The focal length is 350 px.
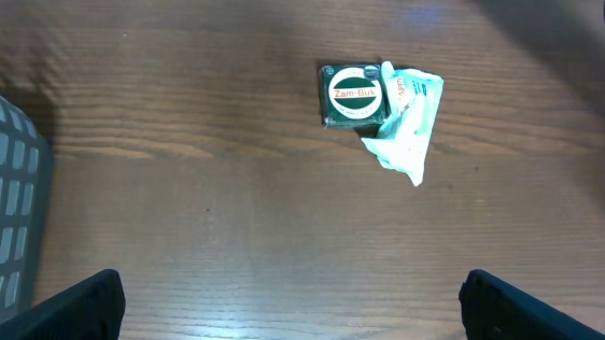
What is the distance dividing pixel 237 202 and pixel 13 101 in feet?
0.82

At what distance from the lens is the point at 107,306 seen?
8.6cm

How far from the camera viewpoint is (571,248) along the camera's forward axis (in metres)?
0.40

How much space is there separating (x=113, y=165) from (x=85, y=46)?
13.3 centimetres

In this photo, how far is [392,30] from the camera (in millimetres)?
409

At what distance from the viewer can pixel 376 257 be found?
0.37 m

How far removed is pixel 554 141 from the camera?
41.5cm

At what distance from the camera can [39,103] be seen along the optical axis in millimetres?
344

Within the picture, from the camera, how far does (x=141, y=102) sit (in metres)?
0.36

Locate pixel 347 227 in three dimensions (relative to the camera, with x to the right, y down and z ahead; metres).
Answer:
(0.046, 0.060, 0.368)

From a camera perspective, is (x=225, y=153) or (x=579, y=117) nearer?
(x=225, y=153)

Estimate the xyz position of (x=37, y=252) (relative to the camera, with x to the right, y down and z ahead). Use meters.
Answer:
(-0.253, 0.079, 0.321)

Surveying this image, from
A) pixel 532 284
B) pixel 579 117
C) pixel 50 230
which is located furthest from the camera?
pixel 579 117

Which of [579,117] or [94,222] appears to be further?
[579,117]

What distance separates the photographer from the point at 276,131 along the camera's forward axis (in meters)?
0.37

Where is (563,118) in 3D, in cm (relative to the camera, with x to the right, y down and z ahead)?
(30.8, -6.1, 42.1)

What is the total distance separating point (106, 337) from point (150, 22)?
37.2 centimetres

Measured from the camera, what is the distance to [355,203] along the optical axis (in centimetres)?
37.2

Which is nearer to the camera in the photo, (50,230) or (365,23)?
(50,230)

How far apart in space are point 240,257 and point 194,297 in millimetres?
58

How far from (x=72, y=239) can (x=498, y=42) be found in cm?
52.0

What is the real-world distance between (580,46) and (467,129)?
0.19 m

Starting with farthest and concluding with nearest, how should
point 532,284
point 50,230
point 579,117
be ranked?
point 579,117
point 532,284
point 50,230
